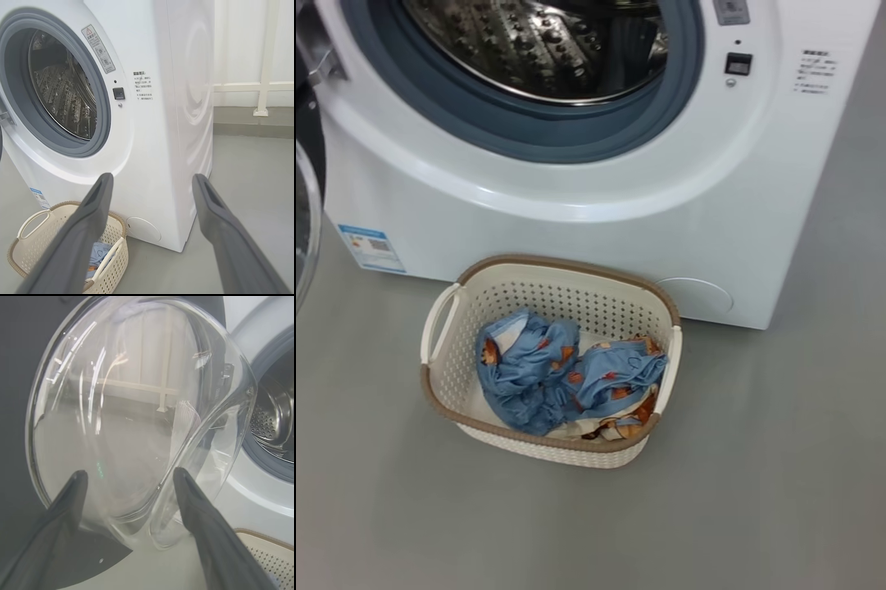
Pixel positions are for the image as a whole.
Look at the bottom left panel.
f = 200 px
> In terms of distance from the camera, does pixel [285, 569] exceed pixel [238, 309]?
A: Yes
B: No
A: Yes
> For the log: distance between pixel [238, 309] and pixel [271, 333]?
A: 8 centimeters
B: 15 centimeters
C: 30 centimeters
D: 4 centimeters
A: 8 centimeters
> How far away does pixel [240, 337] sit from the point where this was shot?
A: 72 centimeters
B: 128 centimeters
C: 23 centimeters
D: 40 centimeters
D: 40 centimeters
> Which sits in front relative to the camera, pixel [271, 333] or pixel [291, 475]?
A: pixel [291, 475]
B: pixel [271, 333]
B: pixel [271, 333]
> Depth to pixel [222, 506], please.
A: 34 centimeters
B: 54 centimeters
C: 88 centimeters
B: 54 centimeters
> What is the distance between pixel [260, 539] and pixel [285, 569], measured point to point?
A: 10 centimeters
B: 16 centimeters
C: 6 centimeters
A: 10 centimeters
